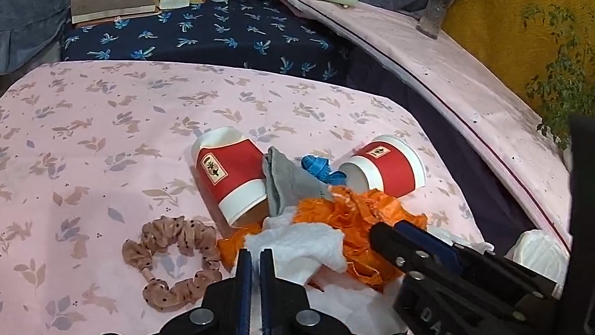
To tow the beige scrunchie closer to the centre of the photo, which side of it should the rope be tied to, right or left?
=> right
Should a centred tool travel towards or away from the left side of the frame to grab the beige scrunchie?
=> towards
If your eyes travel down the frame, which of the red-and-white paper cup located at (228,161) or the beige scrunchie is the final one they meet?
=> the beige scrunchie
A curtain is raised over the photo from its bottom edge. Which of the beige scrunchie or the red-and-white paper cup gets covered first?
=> the beige scrunchie
